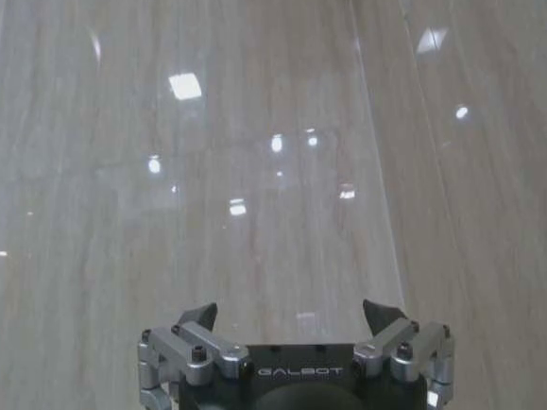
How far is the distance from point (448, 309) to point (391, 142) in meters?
0.274

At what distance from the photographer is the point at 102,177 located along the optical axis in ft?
2.515

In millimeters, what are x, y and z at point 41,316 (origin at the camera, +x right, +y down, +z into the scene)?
(-528, 189, 690)

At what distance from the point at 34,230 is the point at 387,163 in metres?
0.840

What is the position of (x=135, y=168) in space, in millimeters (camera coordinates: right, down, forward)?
(-343, -68, 764)

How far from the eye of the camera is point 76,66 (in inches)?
34.04

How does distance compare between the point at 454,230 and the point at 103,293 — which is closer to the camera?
the point at 454,230

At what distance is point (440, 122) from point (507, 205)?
0.151 meters

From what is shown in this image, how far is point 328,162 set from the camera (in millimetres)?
717

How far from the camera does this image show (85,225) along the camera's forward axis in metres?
0.737

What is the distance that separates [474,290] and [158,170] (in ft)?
2.214

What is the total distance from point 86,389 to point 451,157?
759 mm

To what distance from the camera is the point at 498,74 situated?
1.058 ft

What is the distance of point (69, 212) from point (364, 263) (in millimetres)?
705

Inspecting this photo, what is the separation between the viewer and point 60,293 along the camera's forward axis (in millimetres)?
698

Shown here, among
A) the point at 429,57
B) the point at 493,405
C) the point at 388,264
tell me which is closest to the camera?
the point at 493,405

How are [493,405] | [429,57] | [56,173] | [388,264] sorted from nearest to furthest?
[493,405], [429,57], [388,264], [56,173]

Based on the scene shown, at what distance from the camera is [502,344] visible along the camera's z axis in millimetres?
343

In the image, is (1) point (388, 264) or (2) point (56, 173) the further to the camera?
(2) point (56, 173)

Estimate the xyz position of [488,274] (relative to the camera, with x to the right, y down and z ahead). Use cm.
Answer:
(25.9, 6.3, 35.8)

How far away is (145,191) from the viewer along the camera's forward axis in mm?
745

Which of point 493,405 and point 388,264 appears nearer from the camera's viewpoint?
point 493,405

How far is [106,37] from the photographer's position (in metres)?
0.881
